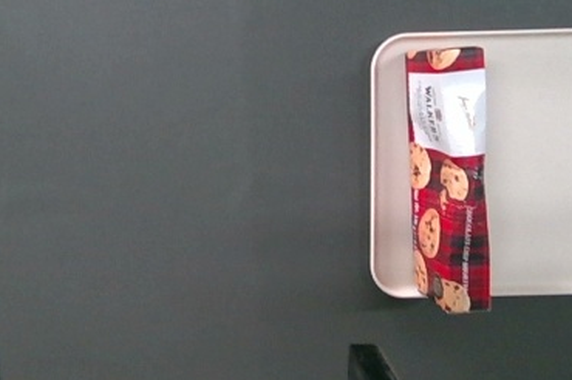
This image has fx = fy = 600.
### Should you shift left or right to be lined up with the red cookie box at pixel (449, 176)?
right

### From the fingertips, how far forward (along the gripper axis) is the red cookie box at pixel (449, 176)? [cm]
36.6

